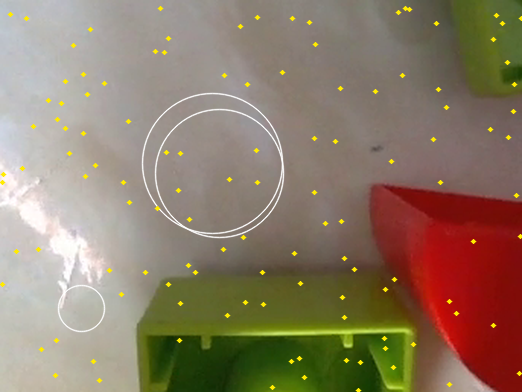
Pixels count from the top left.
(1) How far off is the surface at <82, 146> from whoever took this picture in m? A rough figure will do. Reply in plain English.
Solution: 0.09 m from the camera.
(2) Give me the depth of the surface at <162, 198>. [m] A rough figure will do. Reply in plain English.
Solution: Looks like 0.09 m.
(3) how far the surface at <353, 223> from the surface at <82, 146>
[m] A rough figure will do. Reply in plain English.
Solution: Roughly 0.04 m.
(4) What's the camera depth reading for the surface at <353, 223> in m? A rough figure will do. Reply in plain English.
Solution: Close to 0.09 m.
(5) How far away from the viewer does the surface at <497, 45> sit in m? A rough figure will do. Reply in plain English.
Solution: Roughly 0.07 m.
